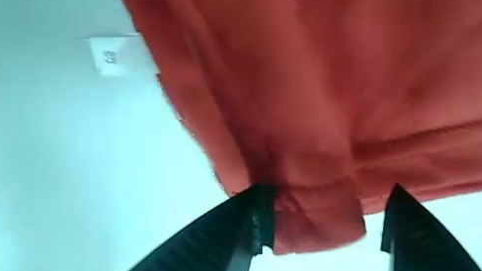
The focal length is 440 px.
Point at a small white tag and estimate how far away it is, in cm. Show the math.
Pixel: (121, 55)
Edges: (121, 35), (124, 75)
Apparent span = √((124 - 121)² + (75 - 35)²) = 40 px
True span ≈ 1.4 cm
Depth = focal length × true span / apparent span = 440 × 1.4 / 40 = 15.4 cm
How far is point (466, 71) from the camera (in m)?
0.142
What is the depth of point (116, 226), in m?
0.192
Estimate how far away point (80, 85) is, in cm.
16.5
